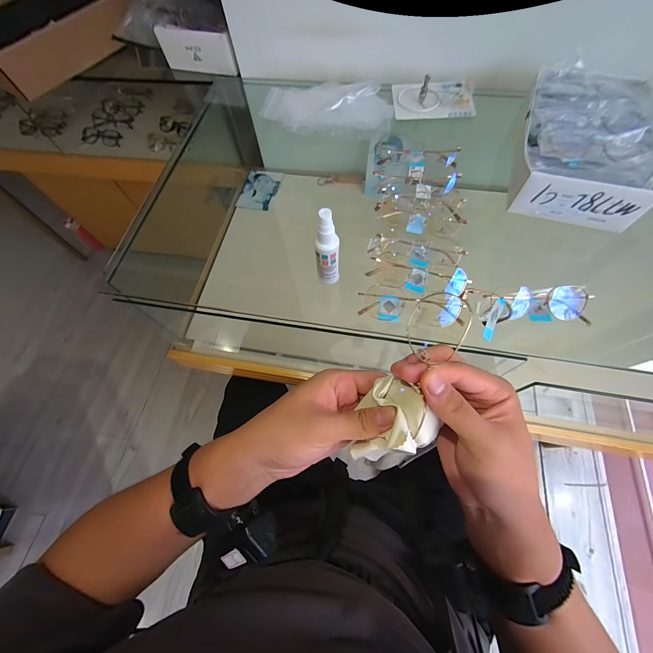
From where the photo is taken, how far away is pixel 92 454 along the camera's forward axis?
1.16m

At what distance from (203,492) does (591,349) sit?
1.66m

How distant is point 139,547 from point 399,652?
0.23 meters

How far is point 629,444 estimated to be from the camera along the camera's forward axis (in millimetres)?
1048

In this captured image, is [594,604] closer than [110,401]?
Yes

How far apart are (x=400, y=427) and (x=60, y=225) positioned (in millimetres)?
1903

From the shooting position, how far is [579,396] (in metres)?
1.16

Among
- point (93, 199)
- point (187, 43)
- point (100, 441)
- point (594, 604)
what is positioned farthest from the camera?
point (93, 199)

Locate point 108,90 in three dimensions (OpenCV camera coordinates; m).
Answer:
(-0.705, -0.760, 0.955)

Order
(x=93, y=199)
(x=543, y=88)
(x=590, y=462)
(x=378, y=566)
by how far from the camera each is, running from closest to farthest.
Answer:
(x=378, y=566) < (x=543, y=88) < (x=590, y=462) < (x=93, y=199)

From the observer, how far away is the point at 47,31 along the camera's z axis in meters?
0.65

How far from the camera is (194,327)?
0.66m

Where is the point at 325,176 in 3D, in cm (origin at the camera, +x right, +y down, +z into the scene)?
(-0.2, -40.5, 79.8)

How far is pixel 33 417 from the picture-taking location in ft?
3.95

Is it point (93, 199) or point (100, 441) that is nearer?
point (100, 441)

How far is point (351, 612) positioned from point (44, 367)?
1.62 metres

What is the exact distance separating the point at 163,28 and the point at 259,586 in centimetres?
96.3

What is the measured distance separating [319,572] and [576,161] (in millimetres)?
588

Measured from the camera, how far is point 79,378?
50.48 inches

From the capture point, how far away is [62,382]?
4.158 feet

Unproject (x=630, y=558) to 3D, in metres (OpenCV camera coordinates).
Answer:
(1.029, 0.787, 1.000)

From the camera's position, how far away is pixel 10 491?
1.12m

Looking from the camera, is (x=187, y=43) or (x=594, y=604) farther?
(x=594, y=604)
